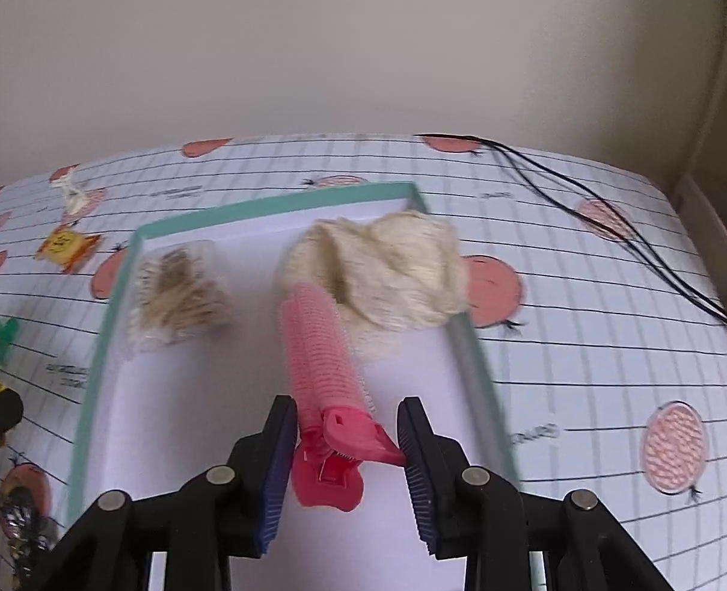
Q: need distance the point at (210,463) to the point at (80,340)
a: 89mm
b: 49mm
c: 164mm
A: c
Q: need distance the point at (540,488) to the point at (132,396)
a: 253mm
b: 126mm
A: a
Q: need distance the point at (191,121) to the point at (371,246)
a: 868mm
b: 420mm
A: b
Q: Please tell me the depth of the point at (132,396) as seen from the camera.
a: 200mm
b: 131mm
A: a
Q: At what distance from the camera does the point at (191,121) appear?
a: 913mm
b: 1856mm
c: 221mm
d: 449mm
A: d
Q: Is the separation between the point at (540,488) and the camera under 300mm?
a: Yes
b: No
A: a
Q: Which lies at the greater depth: the point at (80,340) or the point at (371,246)?
a: the point at (371,246)
b: the point at (80,340)
A: b
